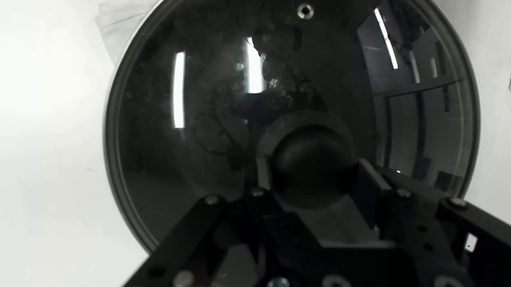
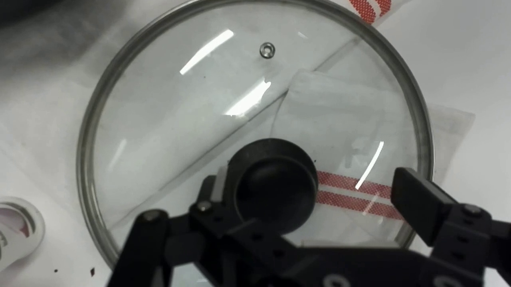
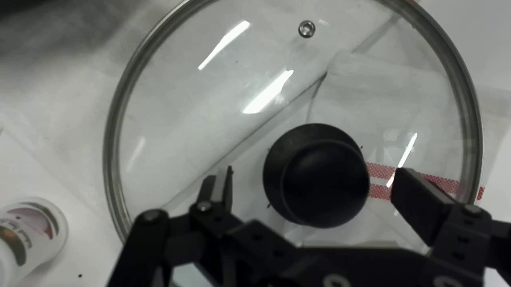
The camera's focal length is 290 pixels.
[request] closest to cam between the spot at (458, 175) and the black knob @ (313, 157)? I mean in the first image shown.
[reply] The black knob @ (313, 157).
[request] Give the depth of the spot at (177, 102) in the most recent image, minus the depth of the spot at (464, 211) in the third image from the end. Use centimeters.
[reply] 7.6 cm.
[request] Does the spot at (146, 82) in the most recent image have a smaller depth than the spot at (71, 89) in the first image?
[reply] Yes.
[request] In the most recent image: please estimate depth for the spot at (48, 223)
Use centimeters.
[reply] Approximately 17.8 cm.
